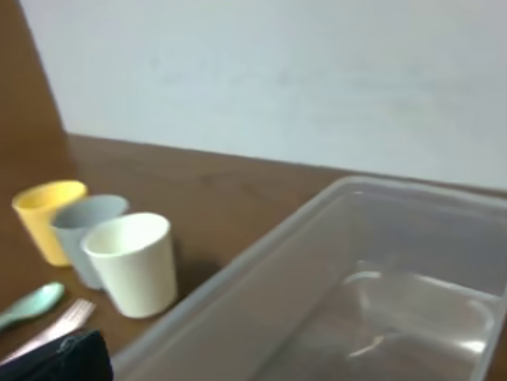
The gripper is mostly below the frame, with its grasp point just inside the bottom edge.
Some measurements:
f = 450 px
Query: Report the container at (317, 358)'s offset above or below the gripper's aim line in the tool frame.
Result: 19.6 centimetres down
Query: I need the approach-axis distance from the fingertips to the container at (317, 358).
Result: about 21.2 centimetres
